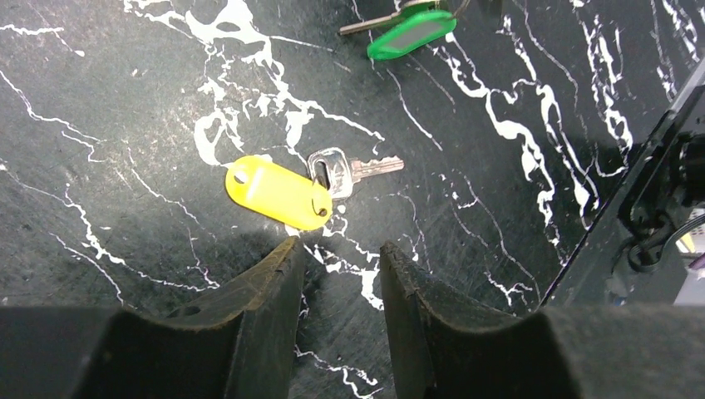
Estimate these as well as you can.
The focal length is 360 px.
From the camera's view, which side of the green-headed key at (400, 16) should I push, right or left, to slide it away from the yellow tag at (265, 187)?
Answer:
left
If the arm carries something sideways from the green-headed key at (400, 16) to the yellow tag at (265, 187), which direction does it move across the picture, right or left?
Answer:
left
